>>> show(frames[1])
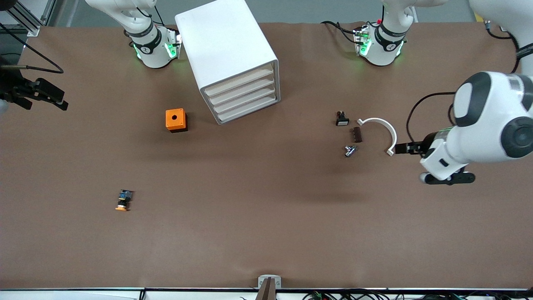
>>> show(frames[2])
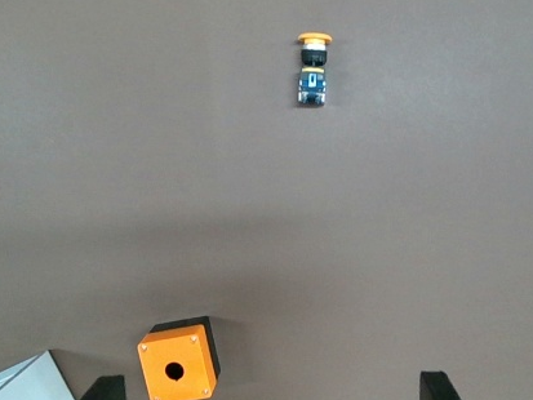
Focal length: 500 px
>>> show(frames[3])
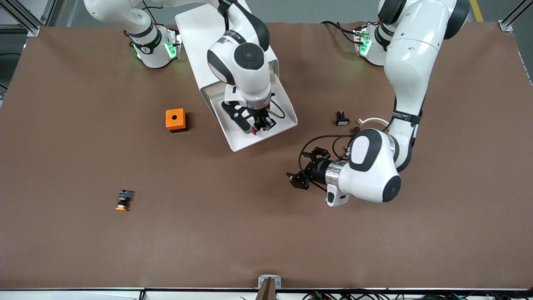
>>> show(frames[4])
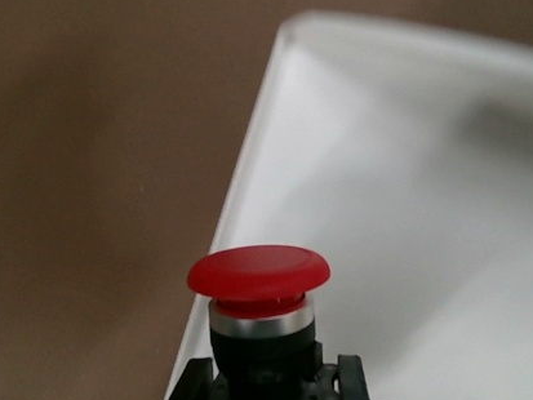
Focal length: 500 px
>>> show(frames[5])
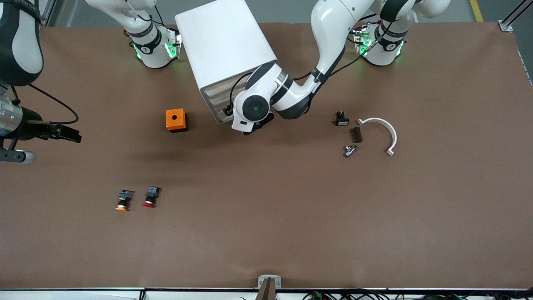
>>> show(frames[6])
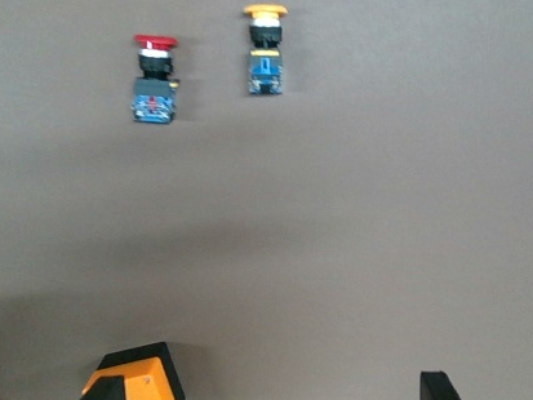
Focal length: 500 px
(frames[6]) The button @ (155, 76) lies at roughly 46.5cm from the camera.
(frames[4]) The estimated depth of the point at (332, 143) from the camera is 30.0cm.
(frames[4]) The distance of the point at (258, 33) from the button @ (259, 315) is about 23.8cm.
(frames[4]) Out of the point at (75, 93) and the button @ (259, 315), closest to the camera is the button @ (259, 315).
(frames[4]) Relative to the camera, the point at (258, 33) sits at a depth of 32.7cm.
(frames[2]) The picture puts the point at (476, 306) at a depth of 60.1cm.
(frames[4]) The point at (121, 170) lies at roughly 34.9cm from the camera.
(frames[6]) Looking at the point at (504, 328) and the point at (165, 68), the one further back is the point at (504, 328).
